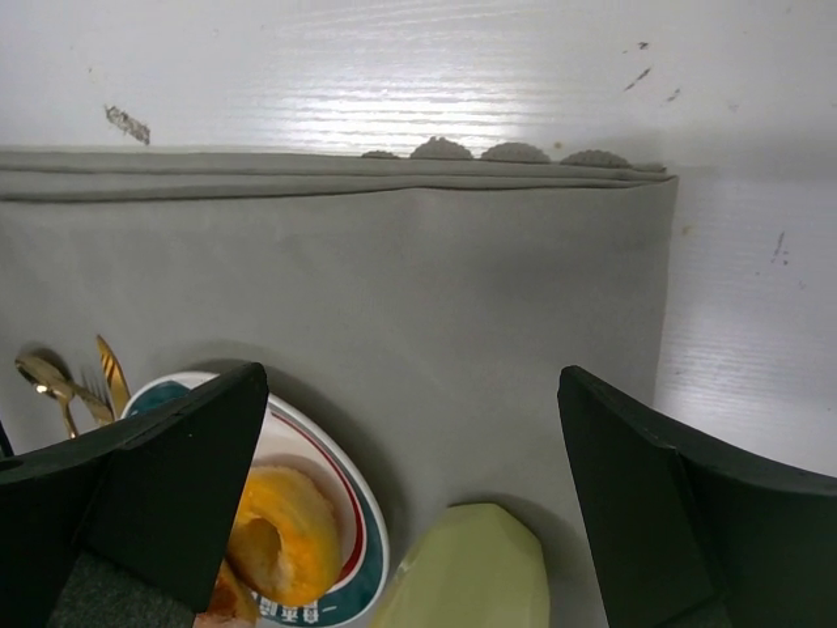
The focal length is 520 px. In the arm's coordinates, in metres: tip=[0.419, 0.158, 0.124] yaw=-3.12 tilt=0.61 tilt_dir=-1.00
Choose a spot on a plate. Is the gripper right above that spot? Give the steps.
Plate: at (292, 441)
Where the gripper would land: (488, 285)
Error right in the picture ≈ -0.117 m
Error up in the picture ≈ -0.112 m
Picture right, in the arm's axes = (cos(yaw), sin(yaw)) = (cos(-3.12), sin(-3.12)) = (-1.000, -0.022)
Picture up, in the arm's axes = (-sin(yaw), cos(yaw)) = (0.022, -1.000)
Move = error right * picture right + error up * picture up = -0.117 * (-1.000, -0.022) + (-0.112) * (0.022, -1.000) = (0.115, 0.115) m
New position = tip + move = (0.419, 0.158) + (0.115, 0.115) = (0.534, 0.273) m
Distance to move = sqrt(0.115^2 + 0.115^2) = 0.163 m
Lined up (within 0.02 m)? 0.163 >= 0.02, so no
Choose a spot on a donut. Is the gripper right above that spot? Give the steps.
Donut: at (283, 548)
Where the gripper would land: (488, 285)
Error right in the picture ≈ -0.109 m
Error up in the picture ≈ -0.164 m
Picture right, in the arm's axes = (cos(yaw), sin(yaw)) = (cos(-3.12), sin(-3.12)) = (-1.000, -0.022)
Picture up, in the arm's axes = (-sin(yaw), cos(yaw)) = (0.022, -1.000)
Move = error right * picture right + error up * picture up = -0.109 * (-1.000, -0.022) + (-0.164) * (0.022, -1.000) = (0.105, 0.166) m
New position = tip + move = (0.419, 0.158) + (0.105, 0.166) = (0.524, 0.324) m
Distance to move = sqrt(0.105^2 + 0.166^2) = 0.196 m
Lined up (within 0.02 m)? 0.196 >= 0.02, so no
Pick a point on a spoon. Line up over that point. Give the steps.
Spoon: at (47, 380)
Where the gripper would land: (488, 285)
Error right in the picture ≈ -0.315 m
Error up in the picture ≈ -0.102 m
Picture right, in the arm's axes = (cos(yaw), sin(yaw)) = (cos(-3.12), sin(-3.12)) = (-1.000, -0.022)
Picture up, in the arm's axes = (-sin(yaw), cos(yaw)) = (0.022, -1.000)
Move = error right * picture right + error up * picture up = -0.315 * (-1.000, -0.022) + (-0.102) * (0.022, -1.000) = (0.313, 0.109) m
New position = tip + move = (0.419, 0.158) + (0.313, 0.109) = (0.732, 0.267) m
Distance to move = sqrt(0.313^2 + 0.109^2) = 0.331 m
Lined up before moving (within 0.02 m)? 0.331 >= 0.02, so no
